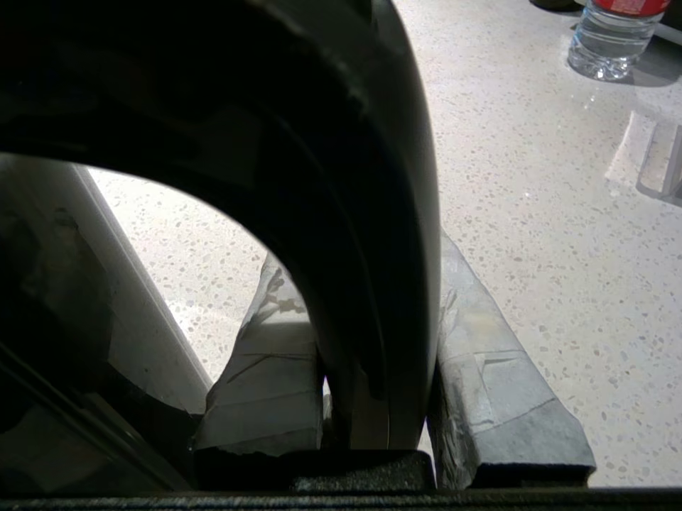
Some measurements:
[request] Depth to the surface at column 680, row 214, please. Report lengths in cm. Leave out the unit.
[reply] 32.7
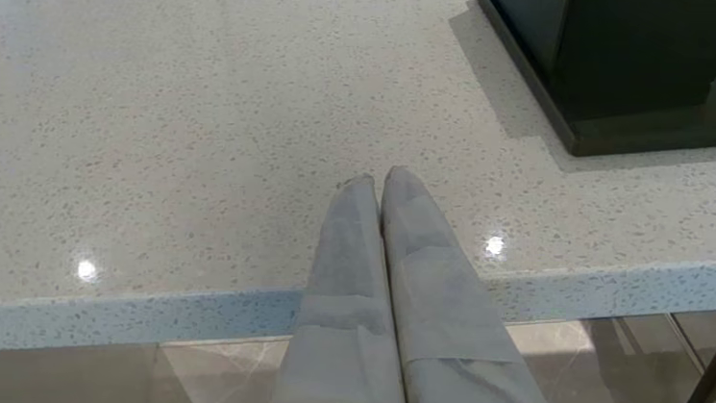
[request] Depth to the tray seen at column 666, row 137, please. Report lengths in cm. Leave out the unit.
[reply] 38.1
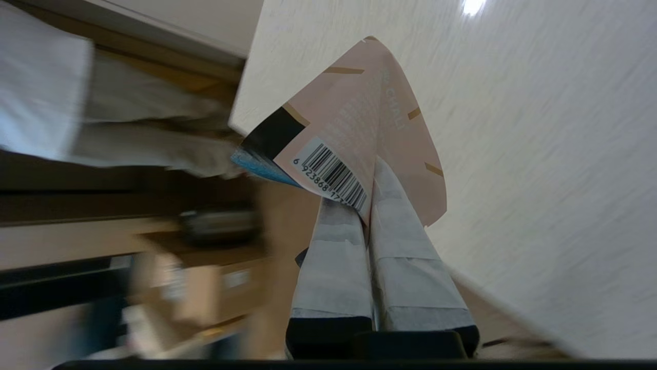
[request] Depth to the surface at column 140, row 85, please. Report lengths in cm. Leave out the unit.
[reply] 126.3
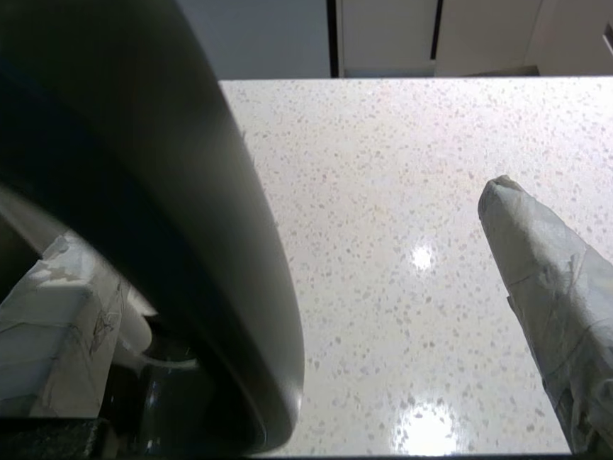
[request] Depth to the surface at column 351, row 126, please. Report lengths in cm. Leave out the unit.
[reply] 36.8
